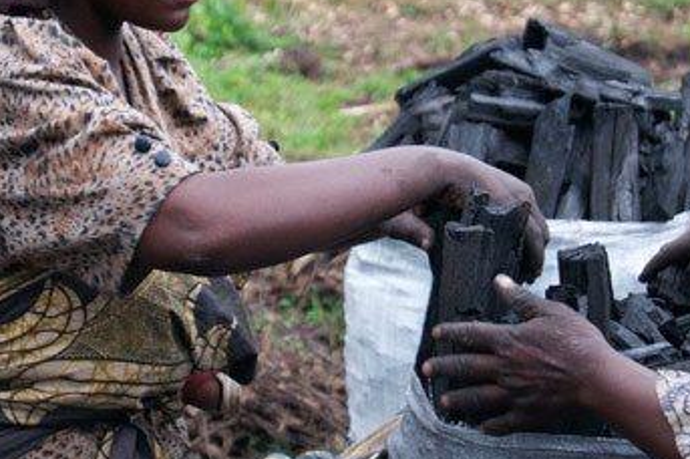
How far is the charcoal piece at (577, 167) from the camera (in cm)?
389.8
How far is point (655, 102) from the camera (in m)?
4.074
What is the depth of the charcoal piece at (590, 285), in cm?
244.7
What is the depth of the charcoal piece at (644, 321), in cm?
256.2
